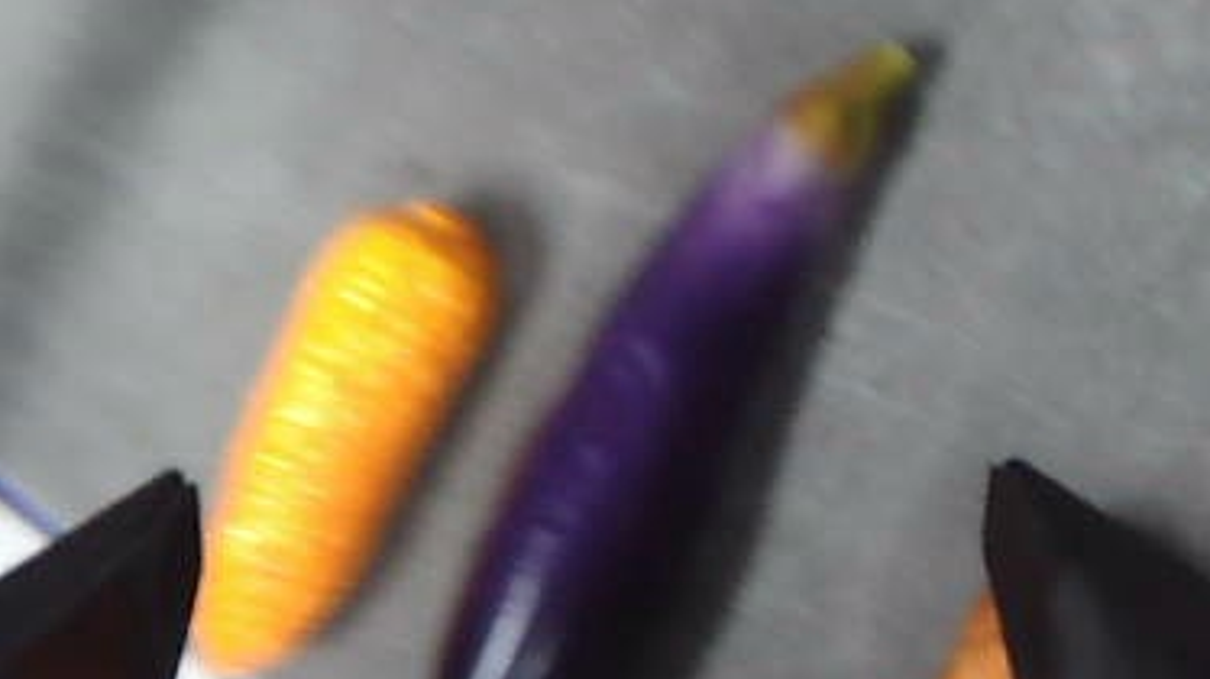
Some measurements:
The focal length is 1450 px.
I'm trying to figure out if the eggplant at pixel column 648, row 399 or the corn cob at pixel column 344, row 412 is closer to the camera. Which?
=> the eggplant
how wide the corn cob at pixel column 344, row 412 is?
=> roughly 4.8 centimetres
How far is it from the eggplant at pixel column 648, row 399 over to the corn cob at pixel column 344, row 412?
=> roughly 9.3 centimetres
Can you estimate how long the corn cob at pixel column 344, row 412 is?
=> roughly 13.7 centimetres
